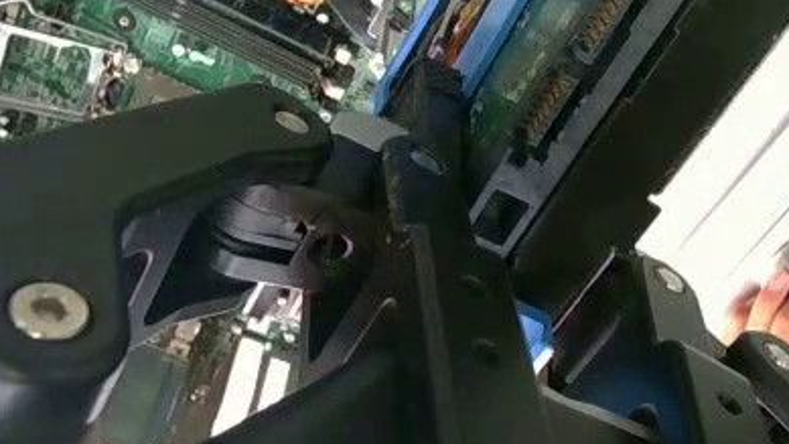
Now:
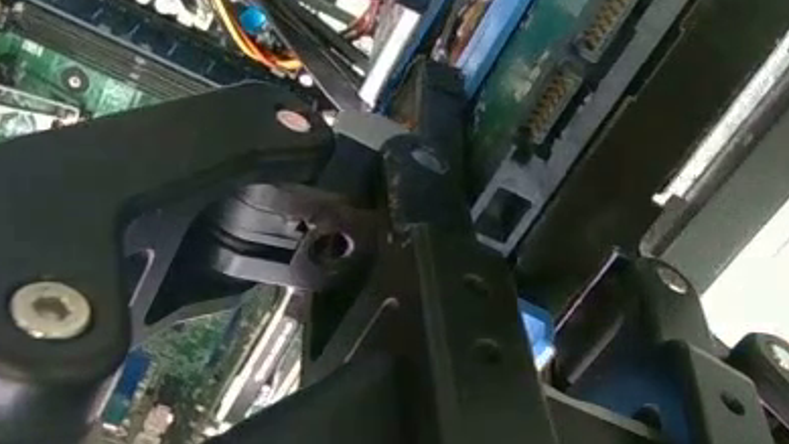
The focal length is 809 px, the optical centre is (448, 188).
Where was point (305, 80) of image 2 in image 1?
[321, 17]
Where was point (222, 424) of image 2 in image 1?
[247, 318]
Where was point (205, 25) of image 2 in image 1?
out of view
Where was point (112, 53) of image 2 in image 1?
out of view
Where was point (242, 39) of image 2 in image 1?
out of view
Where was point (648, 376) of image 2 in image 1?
on the gripper
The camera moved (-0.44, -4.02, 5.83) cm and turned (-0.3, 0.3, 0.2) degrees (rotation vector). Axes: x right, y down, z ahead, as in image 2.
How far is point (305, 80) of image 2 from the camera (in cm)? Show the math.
Same point in image 1: (321, 17)
Lens distortion: small
Corrected for the turn = (321, 17) rotated by (0.3, -0.3, -0.2) degrees = (316, 13)
Disparity in y = 13 - 80 = -67 px
Pixels from centre = 13 - 188 = -175 px
Depth = (focal length × move down - pixels from centre × move ahead) / disparity = (809 × (-4.02) - (-175) × 5.83) / (-67) = (-3252.18 - (-1020.25)) / (-67) = -2231.93 / (-67) = 33.3 cm
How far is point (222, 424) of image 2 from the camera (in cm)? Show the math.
Same point in image 1: (247, 318)
Lens distortion: small
Corrected for the turn = (247, 318) rotated by (0.3, -0.3, -0.2) degrees = (243, 315)
Disparity in y = 315 - 424 = -109 px
Pixels from centre = 315 - 188 = 127 px
Depth = (focal length × move down - pixels from centre × move ahead) / disparity = (809 × (-4.02) - 127 × 5.83) / (-109) = (-3252.18 - 740.41) / (-109) = -3992.59 / (-109) = 36.6 cm
